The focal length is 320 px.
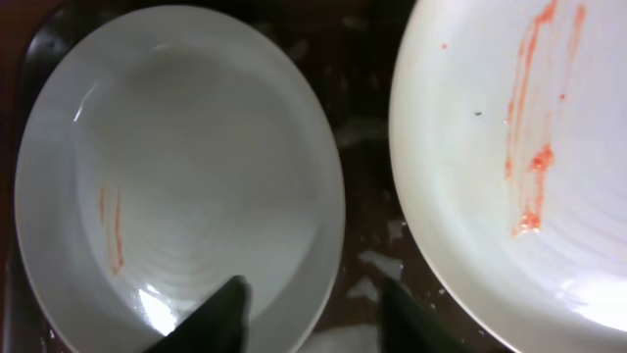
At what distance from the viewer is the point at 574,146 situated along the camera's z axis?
114 mm

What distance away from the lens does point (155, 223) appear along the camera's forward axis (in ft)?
0.58

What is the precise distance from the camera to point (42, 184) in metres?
0.18

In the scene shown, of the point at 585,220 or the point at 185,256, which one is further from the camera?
the point at 185,256

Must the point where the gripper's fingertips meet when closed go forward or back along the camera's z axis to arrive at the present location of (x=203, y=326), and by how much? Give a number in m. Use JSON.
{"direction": "back", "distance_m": 0.031}

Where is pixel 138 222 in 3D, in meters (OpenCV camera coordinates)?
(-0.098, 0.027, 0.179)

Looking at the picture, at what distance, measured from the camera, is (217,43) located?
0.17 meters

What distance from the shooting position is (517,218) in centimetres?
12.0

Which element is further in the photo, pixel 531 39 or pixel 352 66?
pixel 352 66

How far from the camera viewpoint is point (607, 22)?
10.8 cm

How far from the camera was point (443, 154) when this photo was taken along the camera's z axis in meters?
0.12

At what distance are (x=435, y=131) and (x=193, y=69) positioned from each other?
0.417 ft

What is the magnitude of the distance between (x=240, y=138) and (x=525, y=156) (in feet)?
0.41

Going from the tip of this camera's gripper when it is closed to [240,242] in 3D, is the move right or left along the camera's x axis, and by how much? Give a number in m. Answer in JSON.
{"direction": "left", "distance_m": 0.035}

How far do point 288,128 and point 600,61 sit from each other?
12.1 centimetres

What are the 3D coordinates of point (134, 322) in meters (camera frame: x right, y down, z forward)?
(-0.100, 0.083, 0.179)

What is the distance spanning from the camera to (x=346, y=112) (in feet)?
0.48

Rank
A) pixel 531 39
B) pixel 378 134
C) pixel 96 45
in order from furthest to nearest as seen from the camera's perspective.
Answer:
pixel 96 45, pixel 378 134, pixel 531 39

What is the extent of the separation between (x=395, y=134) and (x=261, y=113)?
0.236ft

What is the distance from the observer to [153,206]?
0.18 metres

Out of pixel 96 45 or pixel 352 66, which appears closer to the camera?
pixel 352 66

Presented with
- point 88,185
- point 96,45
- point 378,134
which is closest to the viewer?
point 378,134

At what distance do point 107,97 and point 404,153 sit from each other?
0.17 meters

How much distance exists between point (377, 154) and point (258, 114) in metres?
0.06

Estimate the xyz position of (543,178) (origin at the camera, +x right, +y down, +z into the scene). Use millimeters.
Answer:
(87, 1, 117)

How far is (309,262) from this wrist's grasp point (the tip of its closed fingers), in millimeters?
56

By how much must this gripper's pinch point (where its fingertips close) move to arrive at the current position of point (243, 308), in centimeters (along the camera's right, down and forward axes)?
(-2.0, 0.5, 0.0)
